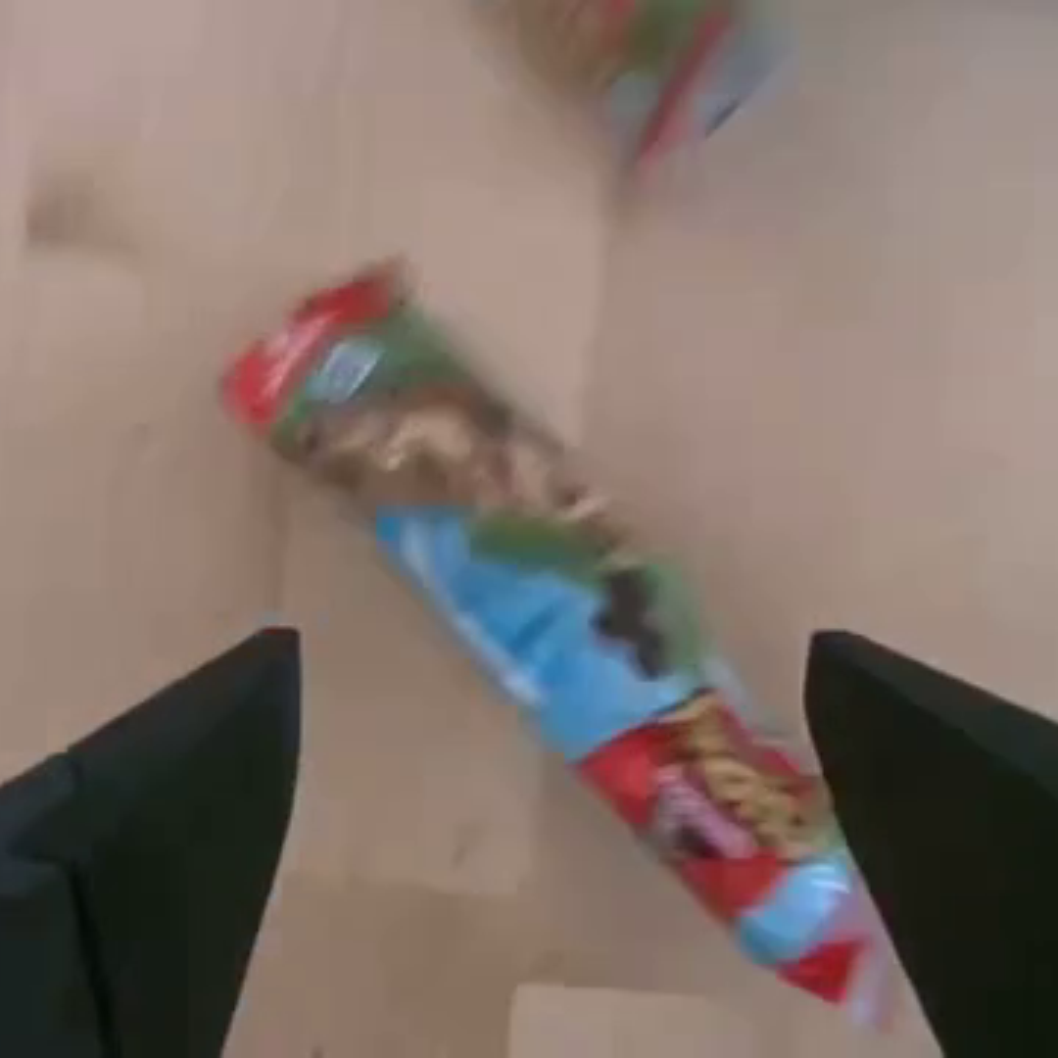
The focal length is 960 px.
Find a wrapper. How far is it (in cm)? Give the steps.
Position in the image: (357, 392)
Edge pixels: (292, 317), (879, 943)
Size in pixels = √((879 - 292)² + (943 - 317)²) = 858 px
Physical size ≈ 12.6 cm
Distance = focal length · physical size / size in pixels = 960 · 12.6 / 858 = 14.1 cm
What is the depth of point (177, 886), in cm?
7.1
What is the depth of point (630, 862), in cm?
16.9
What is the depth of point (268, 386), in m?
0.138
